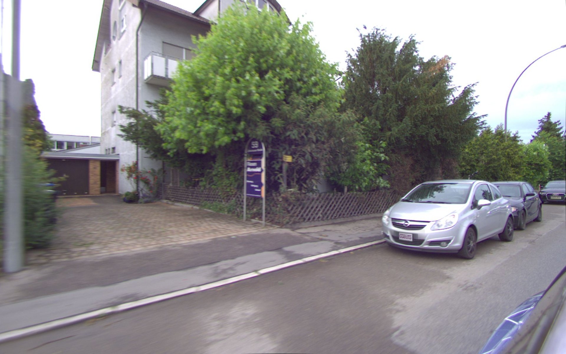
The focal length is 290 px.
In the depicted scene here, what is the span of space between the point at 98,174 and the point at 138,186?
7.33m

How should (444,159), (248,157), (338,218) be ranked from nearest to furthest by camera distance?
1. (248,157)
2. (338,218)
3. (444,159)

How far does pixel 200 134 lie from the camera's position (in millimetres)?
8289

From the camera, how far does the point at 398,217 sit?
5.98 meters

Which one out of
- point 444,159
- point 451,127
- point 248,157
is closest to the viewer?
point 248,157

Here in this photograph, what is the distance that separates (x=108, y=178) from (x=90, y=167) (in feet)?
9.04

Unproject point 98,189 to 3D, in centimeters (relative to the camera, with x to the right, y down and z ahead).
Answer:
(-1114, 92, 1801)

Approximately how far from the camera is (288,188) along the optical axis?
26.2 feet

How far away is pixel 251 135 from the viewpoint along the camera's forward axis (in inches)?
314

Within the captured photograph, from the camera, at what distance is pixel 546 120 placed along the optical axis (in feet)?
175

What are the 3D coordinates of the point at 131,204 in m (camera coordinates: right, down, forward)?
(-6.74, 1.35, 13.39)

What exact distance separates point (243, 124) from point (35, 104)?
9.12 m

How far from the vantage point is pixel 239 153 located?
961 centimetres

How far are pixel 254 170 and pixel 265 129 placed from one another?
1351mm

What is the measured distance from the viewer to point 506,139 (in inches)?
828

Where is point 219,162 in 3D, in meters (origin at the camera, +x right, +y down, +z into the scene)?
(-2.13, -0.37, 10.37)

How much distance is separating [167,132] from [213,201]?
9.41ft

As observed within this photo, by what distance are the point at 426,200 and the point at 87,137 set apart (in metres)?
80.1

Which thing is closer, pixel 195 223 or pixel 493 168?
pixel 195 223

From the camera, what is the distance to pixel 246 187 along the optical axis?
28.1ft

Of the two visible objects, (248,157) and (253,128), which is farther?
(248,157)

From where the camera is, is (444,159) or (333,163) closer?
(333,163)

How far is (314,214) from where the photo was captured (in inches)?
332
